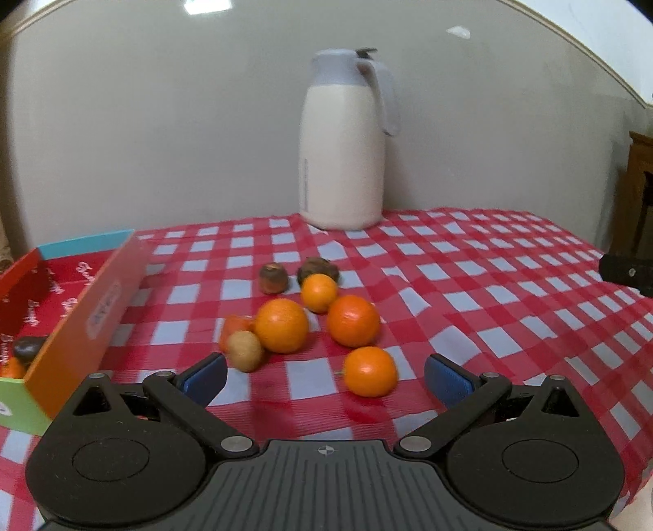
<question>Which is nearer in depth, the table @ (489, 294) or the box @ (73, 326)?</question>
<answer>The box</answer>
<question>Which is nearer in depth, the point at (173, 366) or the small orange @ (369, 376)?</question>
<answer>The small orange @ (369, 376)</answer>
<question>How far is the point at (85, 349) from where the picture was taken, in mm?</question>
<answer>167 millimeters</answer>
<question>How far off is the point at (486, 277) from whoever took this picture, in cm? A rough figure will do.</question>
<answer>32 centimeters</answer>
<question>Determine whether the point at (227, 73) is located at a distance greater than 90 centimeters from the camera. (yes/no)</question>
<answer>No</answer>
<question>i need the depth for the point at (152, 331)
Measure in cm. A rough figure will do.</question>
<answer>23 centimeters</answer>
